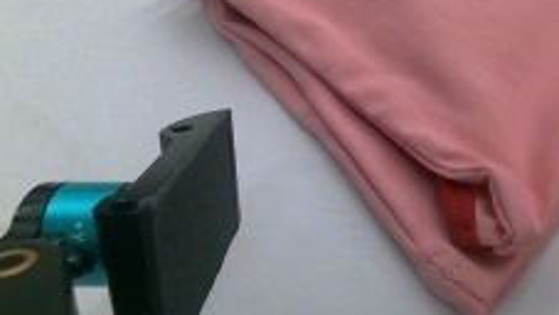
Input: What's the camera depth reading for point (141, 146)? Round it.
Output: Looks like 0.18 meters.
Input: Please report the distance between the lens and the cloth at pixel (483, 52). Round it.
Output: 0.17 meters.
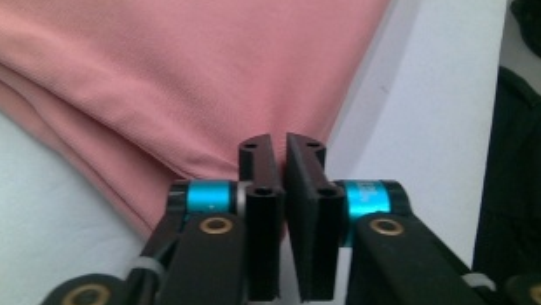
Input: What's the camera depth reading for the pink cloth at pixel (163, 60)? Round it.
Output: Looks like 0.13 meters.
Input: Please report the distance between the lens and point (330, 11). Round it.
Output: 0.17 meters.
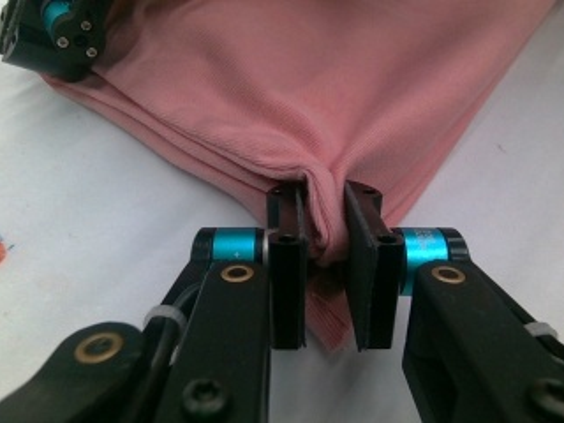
Input: What's the camera depth reading for the cloth at pixel (328, 97)? Round it.
Output: Looks like 0.12 meters.
Input: Please report the distance between the lens and point (423, 395). Round it.
Output: 0.07 meters.
